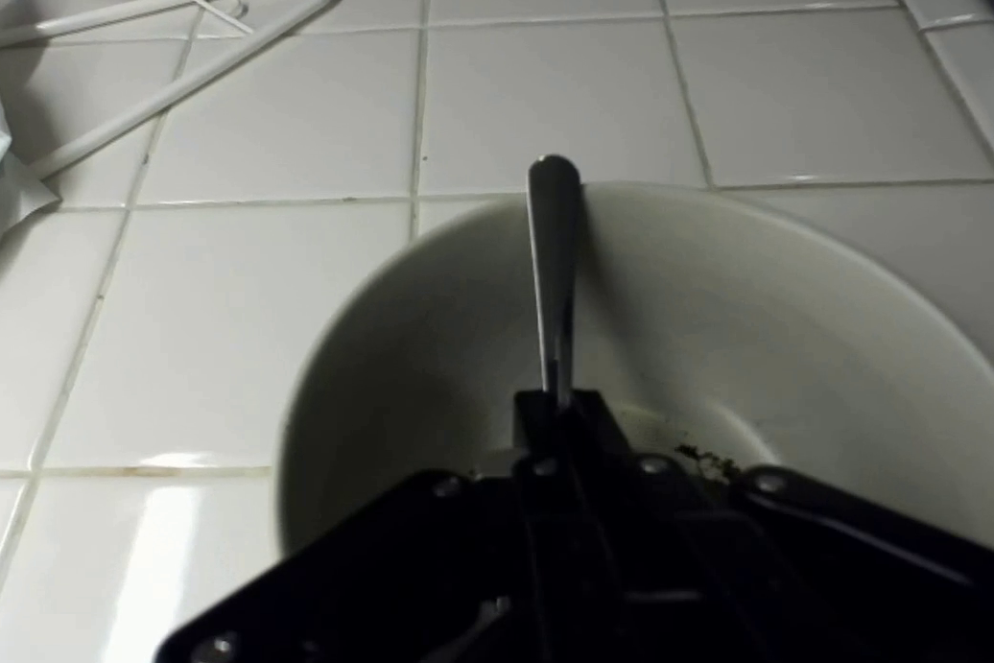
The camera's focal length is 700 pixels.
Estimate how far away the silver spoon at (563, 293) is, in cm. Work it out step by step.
True span ≈ 5.7 cm
Endpoints: (551, 154), (572, 387)
Span in pixels = sqrt((572 - 551)^2 + (387 - 154)^2) = 234 px
Distance from the camera = focal length * true span / span in pixels = 700 * 5.7 / 234 = 17.1 cm
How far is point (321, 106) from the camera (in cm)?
30.5
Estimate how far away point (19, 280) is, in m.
0.260
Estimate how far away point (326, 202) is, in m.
0.272
